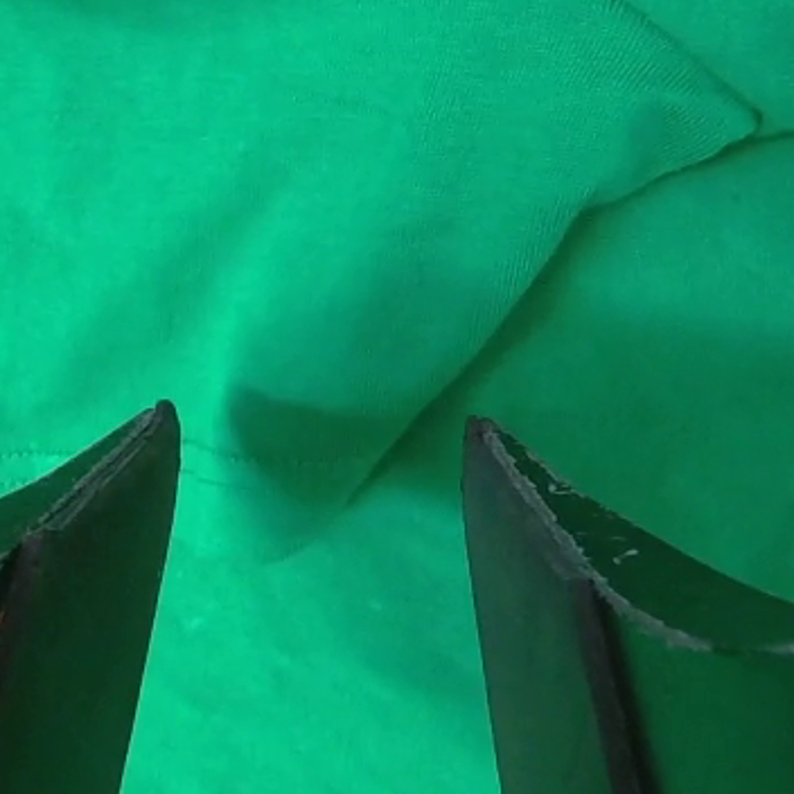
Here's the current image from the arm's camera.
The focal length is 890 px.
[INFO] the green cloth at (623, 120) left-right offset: 4 cm to the right
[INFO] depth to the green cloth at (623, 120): 13 cm
